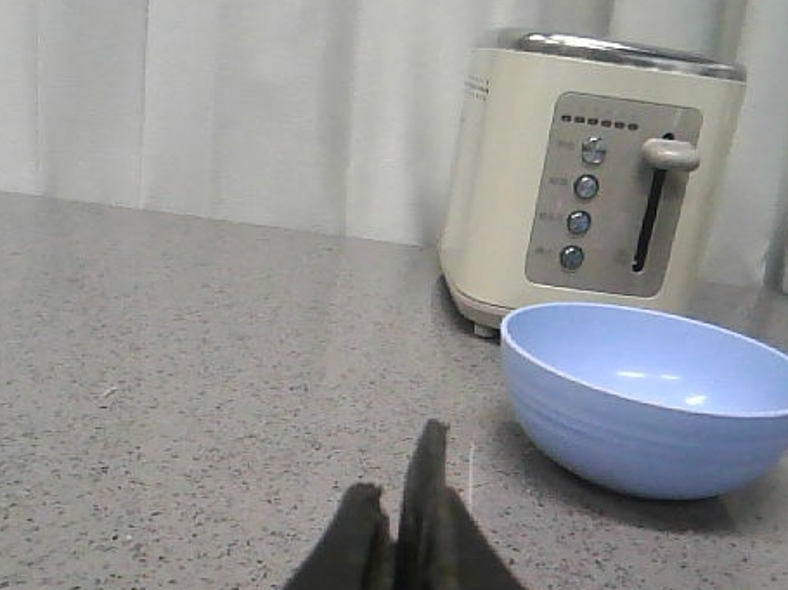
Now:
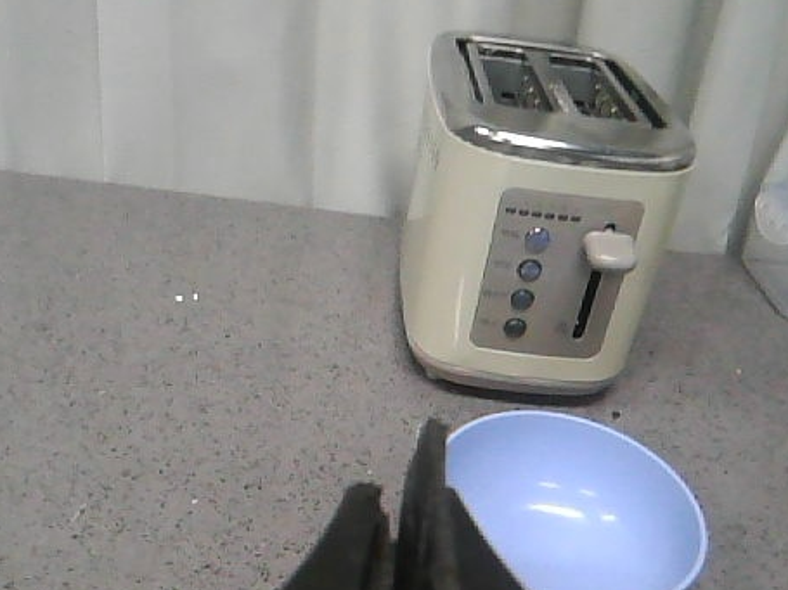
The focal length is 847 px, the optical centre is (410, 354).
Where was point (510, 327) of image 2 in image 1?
[566, 257]
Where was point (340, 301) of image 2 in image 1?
[379, 286]
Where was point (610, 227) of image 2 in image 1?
[668, 136]
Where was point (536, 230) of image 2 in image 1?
[592, 140]
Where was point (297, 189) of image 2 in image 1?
[330, 216]
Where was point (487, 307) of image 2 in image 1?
[542, 232]
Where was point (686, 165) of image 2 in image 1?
[741, 77]
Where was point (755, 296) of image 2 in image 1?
out of view
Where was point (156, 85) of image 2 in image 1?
[199, 109]
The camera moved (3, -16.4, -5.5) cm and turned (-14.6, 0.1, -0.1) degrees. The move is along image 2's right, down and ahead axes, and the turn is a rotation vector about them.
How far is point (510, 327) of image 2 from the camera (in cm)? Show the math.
Same point in image 1: (566, 257)
Lens distortion: small
Corrected for the turn = (566, 257) rotated by (14.6, -0.1, 0.1) degrees = (575, 27)
Disparity in y = 27 − 327 = -300 px
Pixels from centre = 27 − 354 = -327 px
Depth = (focal length × move down − pixels from centre × move ahead) / disparity = (847 × (-16.4) − (-327) × (-5.5)) / (-300) = (-13890.8 − 1798.5) / (-300) = -15689.3 / (-300) = 52.3 cm
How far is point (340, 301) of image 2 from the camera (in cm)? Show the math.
Same point in image 1: (379, 286)
Lens distortion: small
Corrected for the turn = (379, 286) rotated by (14.6, -0.1, 0.1) degrees = (376, 59)
Disparity in y = 59 − 301 = -242 px
Pixels from centre = 59 − 354 = -295 px
Depth = (focal length × move down − pixels from centre × move ahead) / disparity = (847 × (-16.4) − (-295) × (-5.5)) / (-242) = (-13890.8 − 1622.5) / (-242) = -15513.3 / (-242) = 64.1 cm
